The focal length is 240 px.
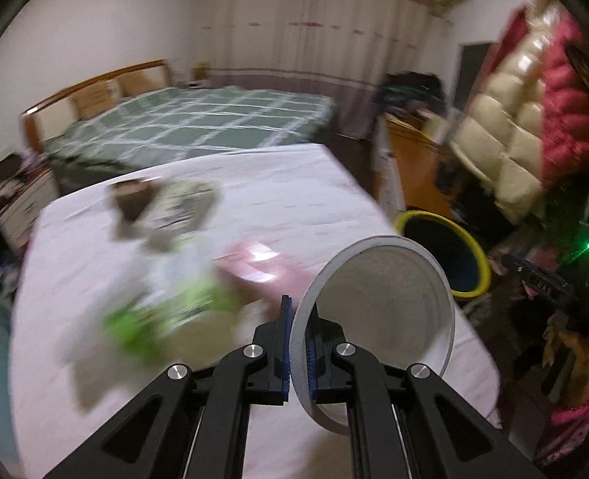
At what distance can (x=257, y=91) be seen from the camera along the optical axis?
196.6 centimetres

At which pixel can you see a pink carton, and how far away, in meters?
(257, 262), 0.224 meters

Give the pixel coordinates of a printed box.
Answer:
(182, 206)

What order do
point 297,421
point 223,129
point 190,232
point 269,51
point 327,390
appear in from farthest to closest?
1. point 269,51
2. point 223,129
3. point 190,232
4. point 297,421
5. point 327,390

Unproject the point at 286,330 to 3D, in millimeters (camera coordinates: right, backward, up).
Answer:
(-3, -92, -36)

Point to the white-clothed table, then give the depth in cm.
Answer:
(257,183), 41.5 cm

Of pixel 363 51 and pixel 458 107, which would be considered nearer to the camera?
pixel 458 107

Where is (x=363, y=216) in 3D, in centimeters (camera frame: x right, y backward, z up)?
(11.1, -37.6, 3.7)

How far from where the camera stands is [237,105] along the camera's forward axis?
5.120 ft

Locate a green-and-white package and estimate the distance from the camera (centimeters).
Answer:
(171, 313), 15.2 centimeters

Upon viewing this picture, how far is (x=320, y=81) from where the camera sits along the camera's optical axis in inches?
99.67

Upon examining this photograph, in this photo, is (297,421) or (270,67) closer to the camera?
(297,421)

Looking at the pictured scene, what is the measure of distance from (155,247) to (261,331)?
0.865 feet

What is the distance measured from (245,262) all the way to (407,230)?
39.8 centimetres

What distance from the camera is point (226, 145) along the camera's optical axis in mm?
954

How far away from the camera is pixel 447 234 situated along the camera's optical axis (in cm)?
49.4

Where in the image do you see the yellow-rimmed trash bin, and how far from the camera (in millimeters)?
(468, 257), 452 millimeters

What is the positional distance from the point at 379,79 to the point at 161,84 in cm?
266.4

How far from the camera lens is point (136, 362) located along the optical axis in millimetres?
175

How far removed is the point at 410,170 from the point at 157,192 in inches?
40.92

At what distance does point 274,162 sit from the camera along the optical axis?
45.6 centimetres

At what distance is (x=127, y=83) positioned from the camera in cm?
163.2

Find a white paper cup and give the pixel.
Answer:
[382,323]
